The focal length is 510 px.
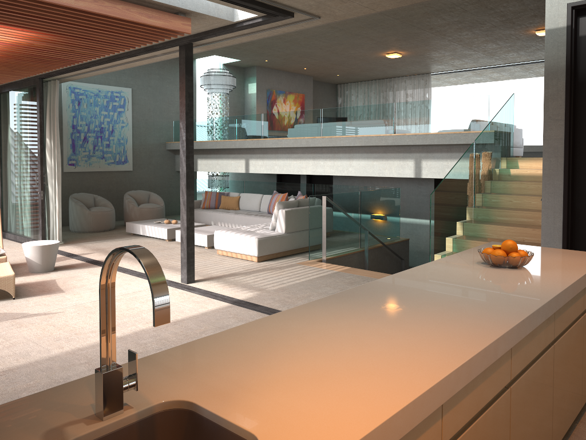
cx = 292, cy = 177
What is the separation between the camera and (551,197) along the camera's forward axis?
190 inches

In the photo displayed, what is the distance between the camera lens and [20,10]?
4184mm

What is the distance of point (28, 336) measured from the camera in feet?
14.6

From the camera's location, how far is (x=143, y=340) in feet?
14.3

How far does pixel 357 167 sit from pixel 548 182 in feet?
16.6

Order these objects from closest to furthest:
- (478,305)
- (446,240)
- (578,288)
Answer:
1. (478,305)
2. (578,288)
3. (446,240)

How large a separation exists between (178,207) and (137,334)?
373 inches

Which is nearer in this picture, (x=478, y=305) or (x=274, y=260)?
(x=478, y=305)

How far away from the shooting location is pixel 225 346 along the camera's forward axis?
5.70 feet

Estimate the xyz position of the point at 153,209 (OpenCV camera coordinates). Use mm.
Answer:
(-3140, 731, 11397)

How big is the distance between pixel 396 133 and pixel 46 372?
22.5 ft

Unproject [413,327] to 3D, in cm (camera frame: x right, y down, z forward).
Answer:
(46, 57, 193)

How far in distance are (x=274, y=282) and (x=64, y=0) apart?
3893mm

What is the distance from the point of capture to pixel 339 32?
11.1m

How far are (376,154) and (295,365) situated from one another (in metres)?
8.08

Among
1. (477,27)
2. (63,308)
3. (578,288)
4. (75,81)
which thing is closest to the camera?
(578,288)

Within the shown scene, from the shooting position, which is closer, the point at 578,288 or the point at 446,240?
the point at 578,288

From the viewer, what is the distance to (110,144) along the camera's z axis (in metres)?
12.2

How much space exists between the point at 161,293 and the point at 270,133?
1011 cm

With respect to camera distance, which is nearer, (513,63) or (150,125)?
(150,125)

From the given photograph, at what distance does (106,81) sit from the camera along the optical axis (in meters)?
12.1

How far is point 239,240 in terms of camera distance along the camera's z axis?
766 centimetres

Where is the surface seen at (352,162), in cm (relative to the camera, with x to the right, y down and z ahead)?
(115, -29, 983)
